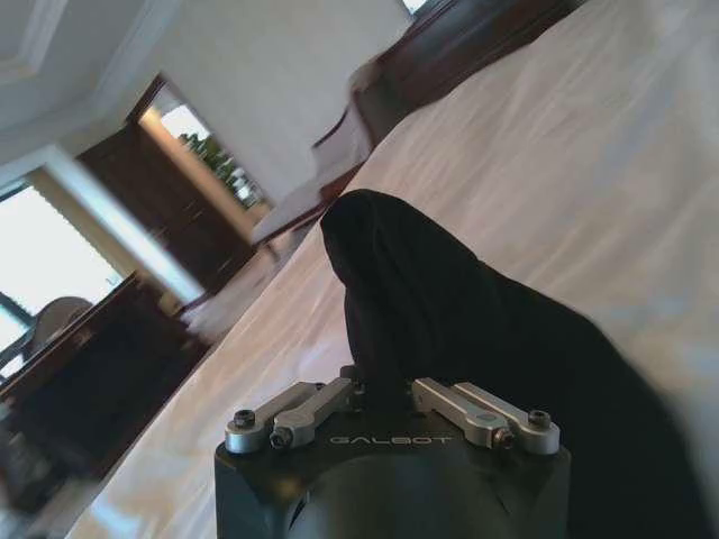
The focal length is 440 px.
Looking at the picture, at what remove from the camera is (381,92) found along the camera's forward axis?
3.106 metres

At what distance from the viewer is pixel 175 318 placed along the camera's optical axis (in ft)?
11.136

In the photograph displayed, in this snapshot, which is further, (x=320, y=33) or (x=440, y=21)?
(x=320, y=33)

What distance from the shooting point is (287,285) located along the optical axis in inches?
35.87

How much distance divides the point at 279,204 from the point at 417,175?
11.268ft

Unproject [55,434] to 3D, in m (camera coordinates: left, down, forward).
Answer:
(1.781, 0.960, 2.613)

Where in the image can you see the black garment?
[472,325]

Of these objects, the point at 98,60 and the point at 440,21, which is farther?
the point at 98,60

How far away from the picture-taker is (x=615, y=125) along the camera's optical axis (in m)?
0.554

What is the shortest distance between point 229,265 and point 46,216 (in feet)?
6.176

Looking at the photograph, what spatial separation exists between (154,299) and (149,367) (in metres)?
0.522

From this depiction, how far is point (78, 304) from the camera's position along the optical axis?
153.57 inches

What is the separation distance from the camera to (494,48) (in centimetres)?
265.7

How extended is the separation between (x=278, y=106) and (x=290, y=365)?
12.310ft

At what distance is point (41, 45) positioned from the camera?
125.91 inches

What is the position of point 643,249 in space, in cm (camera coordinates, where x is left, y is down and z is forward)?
(-24.5, -2.0, 37.0)

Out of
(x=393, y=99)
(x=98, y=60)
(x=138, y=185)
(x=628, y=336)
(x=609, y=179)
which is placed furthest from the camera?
(x=138, y=185)

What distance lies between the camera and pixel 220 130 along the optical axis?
4336 millimetres
